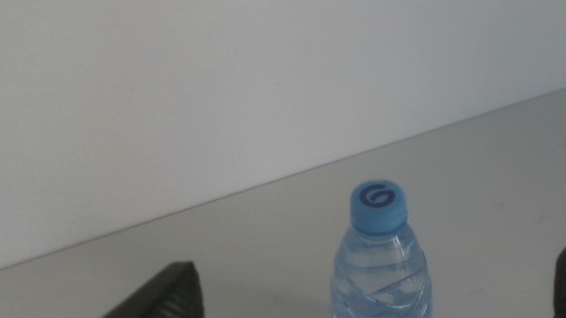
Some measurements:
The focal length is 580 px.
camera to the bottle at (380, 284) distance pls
Around 32.8 cm.
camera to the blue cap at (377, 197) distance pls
Around 32.2 cm.
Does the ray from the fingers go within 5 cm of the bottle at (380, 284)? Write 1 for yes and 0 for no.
0
